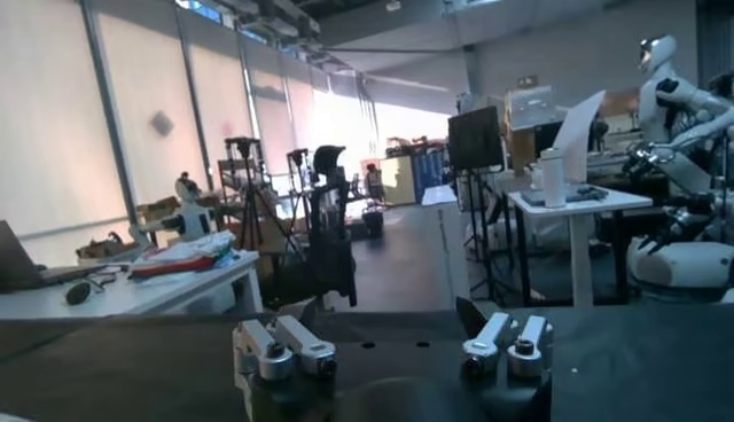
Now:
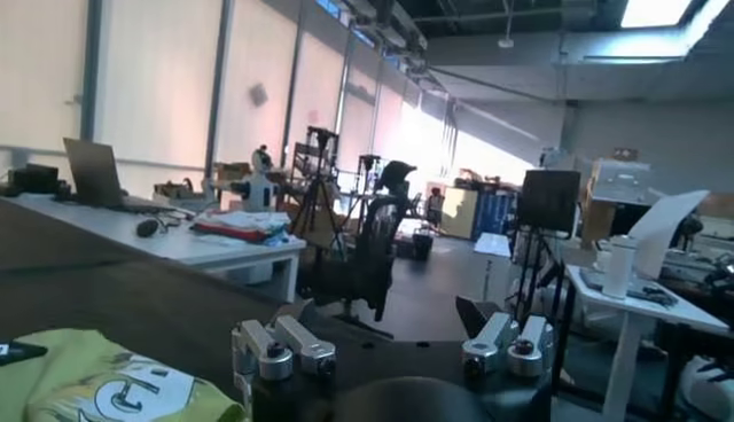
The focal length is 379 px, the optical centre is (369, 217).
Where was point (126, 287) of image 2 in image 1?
[72, 358]
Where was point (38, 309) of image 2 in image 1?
out of view
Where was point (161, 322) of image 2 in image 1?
[123, 379]
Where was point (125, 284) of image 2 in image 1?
[70, 356]
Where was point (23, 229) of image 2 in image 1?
out of view
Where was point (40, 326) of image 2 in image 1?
out of view
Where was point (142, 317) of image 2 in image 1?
[100, 381]
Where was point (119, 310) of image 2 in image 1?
[71, 384]
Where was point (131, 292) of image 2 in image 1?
[80, 362]
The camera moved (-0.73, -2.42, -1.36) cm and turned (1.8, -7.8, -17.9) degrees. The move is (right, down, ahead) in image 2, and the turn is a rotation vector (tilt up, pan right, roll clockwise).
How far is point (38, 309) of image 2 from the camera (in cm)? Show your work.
In image 1: out of view, so can't triangulate
Estimated depth ≈ 58.6 cm
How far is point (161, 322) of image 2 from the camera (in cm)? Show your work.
In image 1: (123, 379)
Lens distortion: small
Without the rotation = (123, 379) rotated by (-1.8, 7.8, 17.9) degrees = (152, 309)
Shift in y = 309 - 322 = -13 px
Pixels from centre = 309 - 217 = 92 px
Depth = (focal length * move down - pixels from centre * move ahead) / shift = (379 * (-2.42) - 92 * (-1.36)) / (-13) = (-917.18 - (-125.12)) / (-13) = -792.06 / (-13) = 60.9 cm
